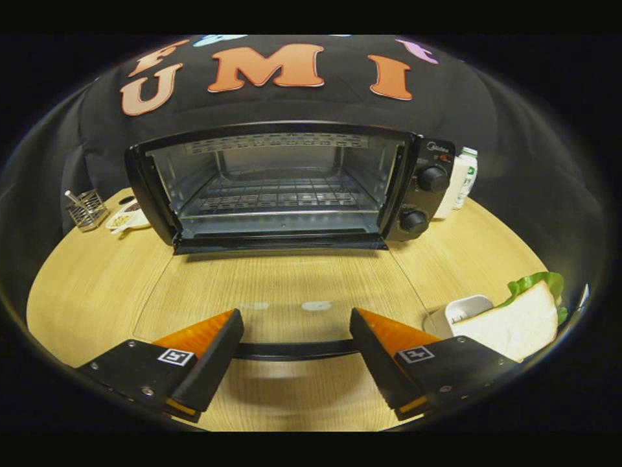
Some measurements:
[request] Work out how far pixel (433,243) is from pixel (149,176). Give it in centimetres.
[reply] 44.6 centimetres
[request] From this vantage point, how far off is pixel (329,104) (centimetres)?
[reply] 52.5 centimetres
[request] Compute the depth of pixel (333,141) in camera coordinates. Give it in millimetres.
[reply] 181 millimetres
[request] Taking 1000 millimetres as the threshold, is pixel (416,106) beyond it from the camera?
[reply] No
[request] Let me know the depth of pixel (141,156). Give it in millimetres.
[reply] 155 millimetres
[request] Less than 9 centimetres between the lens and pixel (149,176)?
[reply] No
